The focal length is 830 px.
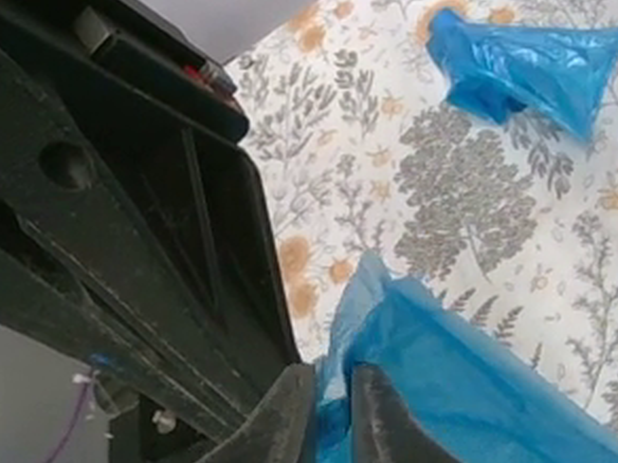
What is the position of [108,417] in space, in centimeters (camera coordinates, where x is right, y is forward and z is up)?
(-17.2, 71.5, -16.1)

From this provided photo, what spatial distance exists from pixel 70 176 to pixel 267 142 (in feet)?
1.92

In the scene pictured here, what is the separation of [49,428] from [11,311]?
2.135 ft

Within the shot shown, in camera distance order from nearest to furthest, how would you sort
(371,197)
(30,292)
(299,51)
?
(30,292) < (371,197) < (299,51)

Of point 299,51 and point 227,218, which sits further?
point 299,51

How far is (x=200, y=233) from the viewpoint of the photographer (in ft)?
0.59

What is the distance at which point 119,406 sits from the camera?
2.339 ft

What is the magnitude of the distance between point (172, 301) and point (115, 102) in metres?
0.04

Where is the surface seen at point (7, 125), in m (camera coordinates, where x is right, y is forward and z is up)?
(-0.051, 0.142, 0.018)

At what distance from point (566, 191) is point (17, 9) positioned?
1.377ft

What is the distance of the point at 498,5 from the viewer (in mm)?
624

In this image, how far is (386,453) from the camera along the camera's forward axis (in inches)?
3.78

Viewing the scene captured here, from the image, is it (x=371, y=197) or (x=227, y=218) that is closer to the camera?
(x=227, y=218)

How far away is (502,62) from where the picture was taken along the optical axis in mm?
558

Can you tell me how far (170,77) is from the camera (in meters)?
0.18

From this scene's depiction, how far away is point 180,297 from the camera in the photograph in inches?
6.31

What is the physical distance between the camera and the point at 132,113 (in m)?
0.18

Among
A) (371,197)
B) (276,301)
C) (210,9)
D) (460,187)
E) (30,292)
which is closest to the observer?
(30,292)

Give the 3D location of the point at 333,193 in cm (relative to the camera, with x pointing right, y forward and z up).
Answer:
(1.9, 65.3, 2.9)

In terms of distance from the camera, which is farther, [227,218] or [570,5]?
[570,5]

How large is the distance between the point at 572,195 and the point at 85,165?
16.42 inches

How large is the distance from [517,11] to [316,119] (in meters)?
0.19

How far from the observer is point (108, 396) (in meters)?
0.72
